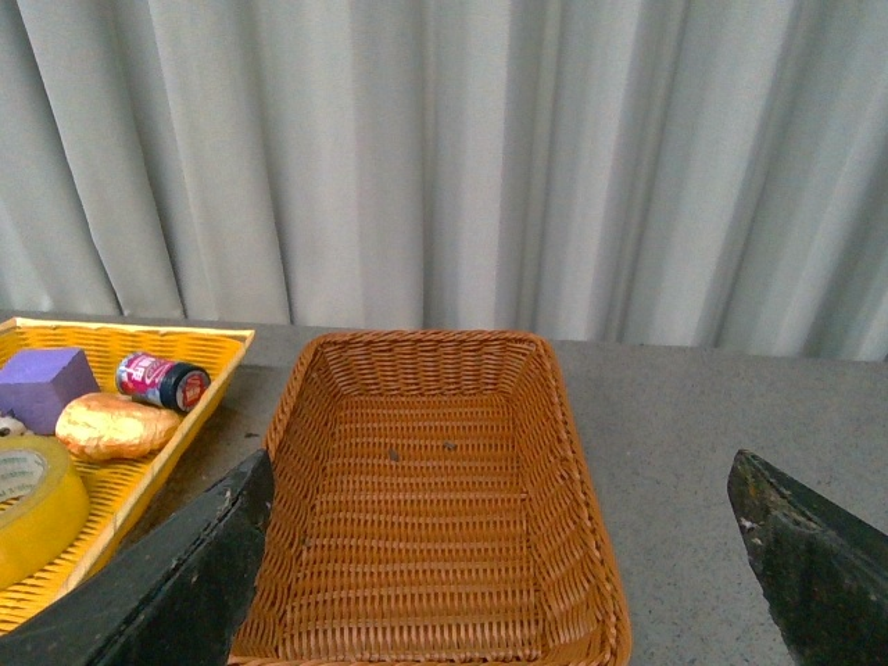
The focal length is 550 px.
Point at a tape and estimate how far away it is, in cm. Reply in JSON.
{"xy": [38, 475], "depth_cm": 42.4}
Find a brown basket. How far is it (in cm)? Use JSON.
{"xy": [436, 530], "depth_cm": 41.5}
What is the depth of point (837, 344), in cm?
68.1
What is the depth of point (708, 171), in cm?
58.8
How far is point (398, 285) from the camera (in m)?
0.68
